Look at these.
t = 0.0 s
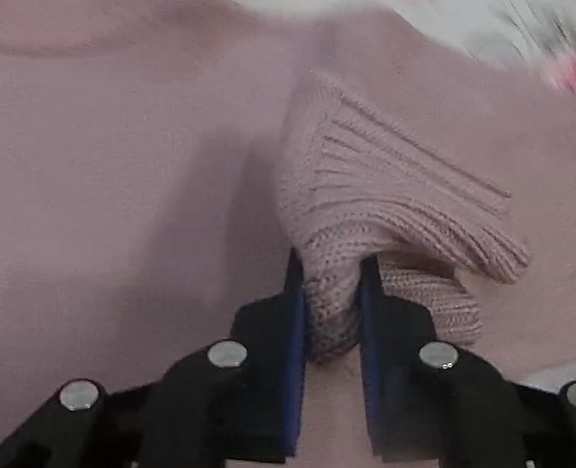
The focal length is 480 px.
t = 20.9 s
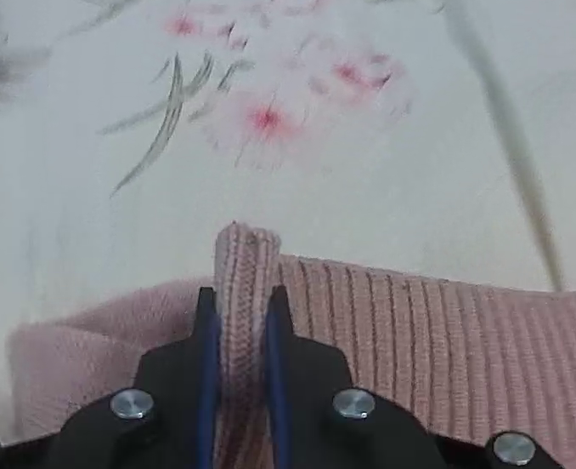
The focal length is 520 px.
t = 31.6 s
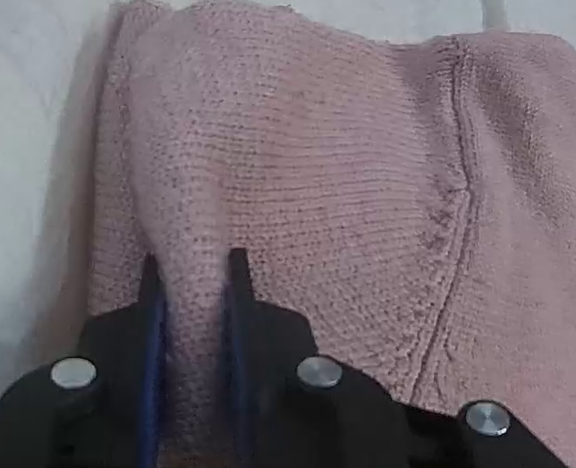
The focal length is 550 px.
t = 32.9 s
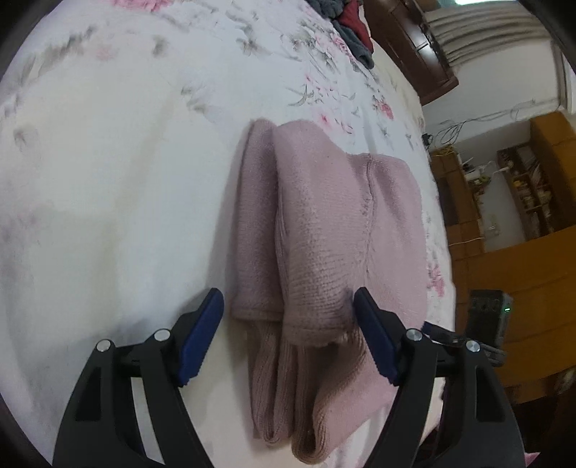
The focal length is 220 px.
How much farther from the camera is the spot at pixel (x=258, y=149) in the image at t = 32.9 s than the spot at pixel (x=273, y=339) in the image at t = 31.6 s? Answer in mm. 62 millimeters
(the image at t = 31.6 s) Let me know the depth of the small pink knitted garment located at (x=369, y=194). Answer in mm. 133 millimeters
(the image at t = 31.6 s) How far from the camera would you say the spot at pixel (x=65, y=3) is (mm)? 134 millimeters
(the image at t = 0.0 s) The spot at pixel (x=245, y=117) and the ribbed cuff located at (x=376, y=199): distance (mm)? 95 millimeters
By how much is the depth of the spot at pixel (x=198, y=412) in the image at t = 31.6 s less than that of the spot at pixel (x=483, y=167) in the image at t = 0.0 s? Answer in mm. 112 millimeters
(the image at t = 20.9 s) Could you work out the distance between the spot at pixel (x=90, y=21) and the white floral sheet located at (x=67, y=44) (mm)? 23 millimeters
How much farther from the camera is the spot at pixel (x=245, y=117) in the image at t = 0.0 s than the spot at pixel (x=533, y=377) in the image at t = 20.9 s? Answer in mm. 56 millimeters
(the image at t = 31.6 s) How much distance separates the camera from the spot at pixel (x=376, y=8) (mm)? 252 millimeters
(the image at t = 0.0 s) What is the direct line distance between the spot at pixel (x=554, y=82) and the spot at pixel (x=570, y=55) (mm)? 35 millimeters
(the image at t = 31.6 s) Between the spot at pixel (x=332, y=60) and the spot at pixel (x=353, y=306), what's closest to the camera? the spot at pixel (x=353, y=306)
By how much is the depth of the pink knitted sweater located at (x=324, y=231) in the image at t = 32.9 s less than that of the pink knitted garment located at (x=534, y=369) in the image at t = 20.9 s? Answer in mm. 25 millimeters
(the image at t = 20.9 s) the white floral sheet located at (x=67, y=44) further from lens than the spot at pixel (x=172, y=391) yes
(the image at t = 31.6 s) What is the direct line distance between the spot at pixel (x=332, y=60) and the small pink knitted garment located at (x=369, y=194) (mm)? 42 millimeters
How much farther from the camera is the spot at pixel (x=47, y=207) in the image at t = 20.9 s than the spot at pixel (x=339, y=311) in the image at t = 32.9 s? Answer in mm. 90 millimeters
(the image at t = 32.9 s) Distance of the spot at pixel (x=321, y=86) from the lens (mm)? 300 millimeters
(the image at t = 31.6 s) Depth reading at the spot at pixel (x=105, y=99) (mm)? 136 millimeters
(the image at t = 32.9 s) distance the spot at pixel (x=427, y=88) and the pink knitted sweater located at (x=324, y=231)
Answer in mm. 1879 millimeters
